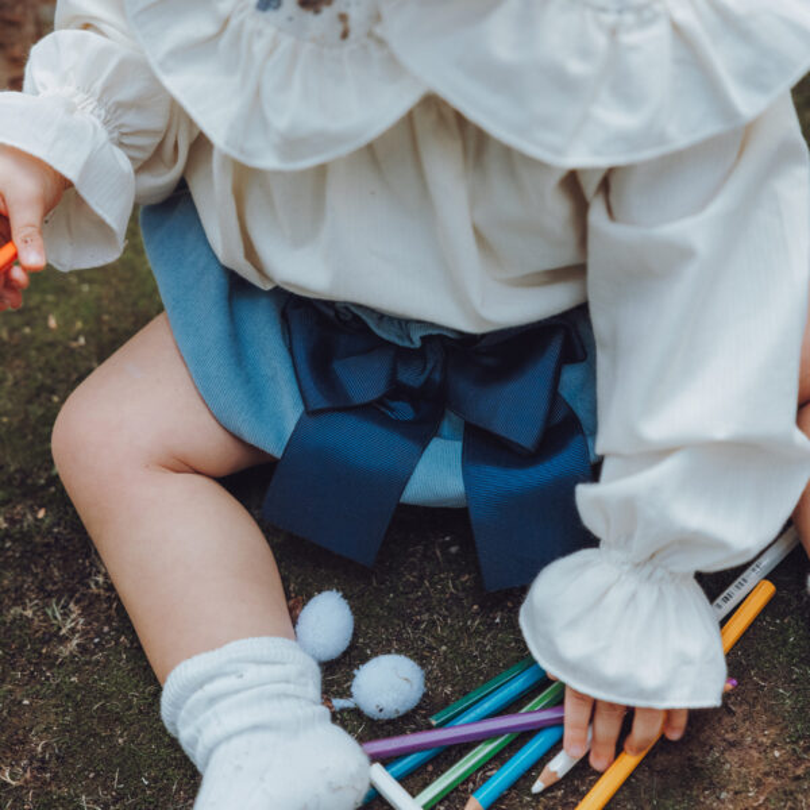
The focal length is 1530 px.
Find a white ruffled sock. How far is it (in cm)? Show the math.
Pixel: (261, 729)
Opposite edges: (180, 664), (355, 805)
Span in the image = sqrt((355 - 180)**2 + (805 - 664)**2) = 225 px
Actual span ~ 9.7 cm
Depth = focal length * actual span / span in the image = 1530 * 9.7 / 225 = 66.0 cm
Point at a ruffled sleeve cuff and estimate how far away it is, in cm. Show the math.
Pixel: (625, 631)
Opposite edges: (528, 593), (725, 674)
Span in the image = sqrt((725 - 528)**2 + (674 - 593)**2) = 213 px
Actual span ~ 9.2 cm
Depth = focal length * actual span / span in the image = 1530 * 9.2 / 213 = 66.1 cm
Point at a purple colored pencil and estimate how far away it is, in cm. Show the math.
Pixel: (465, 732)
Opposite edges: (365, 751), (563, 713)
Span in the image = sqrt((563 - 365)**2 + (751 - 713)**2) = 202 px
Actual span ~ 9.2 cm
Depth = focal length * actual span / span in the image = 1530 * 9.2 / 202 = 69.7 cm
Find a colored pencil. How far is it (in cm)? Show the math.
Pixel: (728, 641)
Opposite edges: (587, 809), (771, 585)
Span in the image = sqrt((771 - 587)**2 + (809 - 585)**2) = 290 px
Actual span ~ 12.9 cm
Depth = focal length * actual span / span in the image = 1530 * 12.9 / 290 = 68.1 cm
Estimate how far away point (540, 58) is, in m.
0.599
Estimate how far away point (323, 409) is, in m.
0.737
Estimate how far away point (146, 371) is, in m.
0.764
